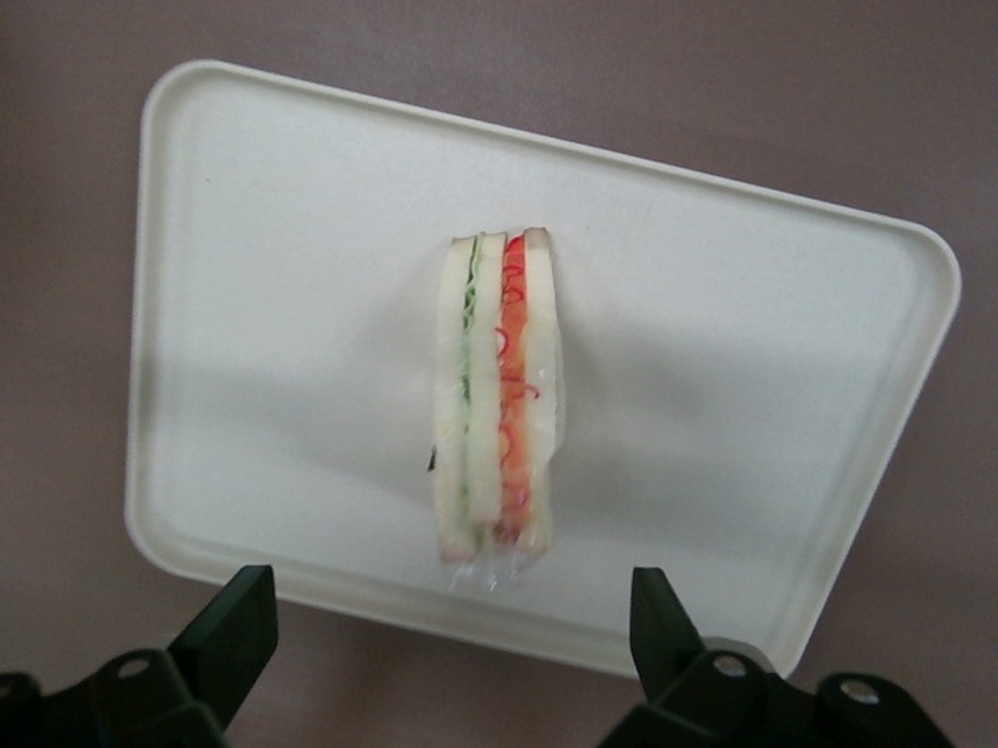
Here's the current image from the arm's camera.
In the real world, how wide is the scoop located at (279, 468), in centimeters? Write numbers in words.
Not in the image.
